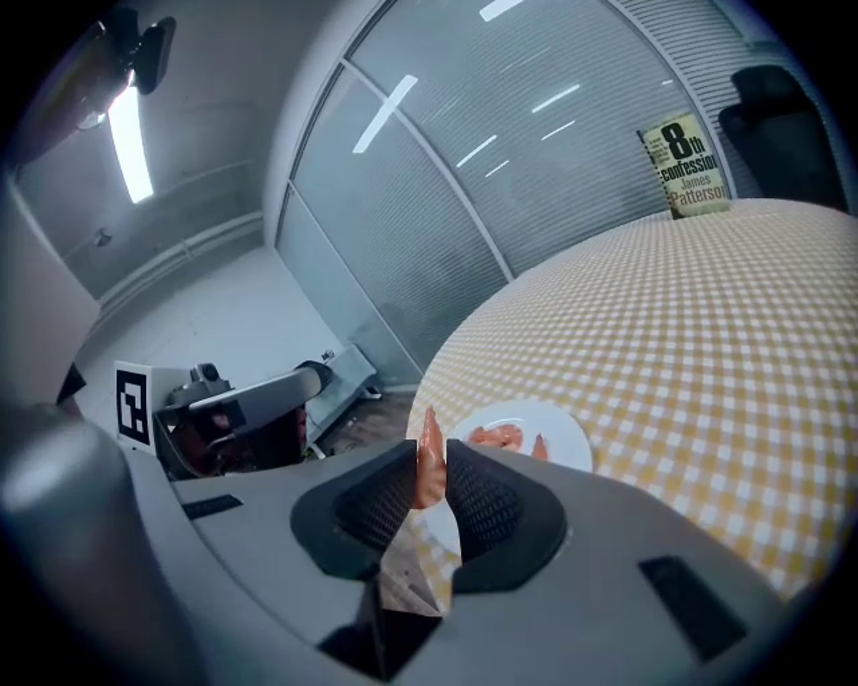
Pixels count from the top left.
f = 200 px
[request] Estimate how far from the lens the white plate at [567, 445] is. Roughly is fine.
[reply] 131 millimetres.
